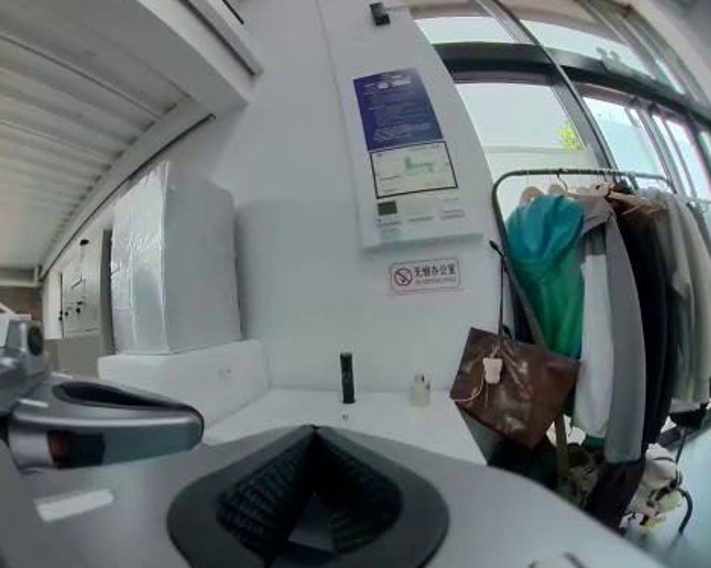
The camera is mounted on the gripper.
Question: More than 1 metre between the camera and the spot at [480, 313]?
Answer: No.

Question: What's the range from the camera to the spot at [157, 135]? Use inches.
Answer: Approx. 46.6 inches.

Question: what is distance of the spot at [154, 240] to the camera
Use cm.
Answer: Approx. 57.9 centimetres.

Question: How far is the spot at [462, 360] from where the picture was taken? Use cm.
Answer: Approx. 74.8 centimetres.

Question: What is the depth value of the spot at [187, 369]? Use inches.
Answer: Approx. 20.7 inches.

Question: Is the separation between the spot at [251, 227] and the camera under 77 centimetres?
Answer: No.

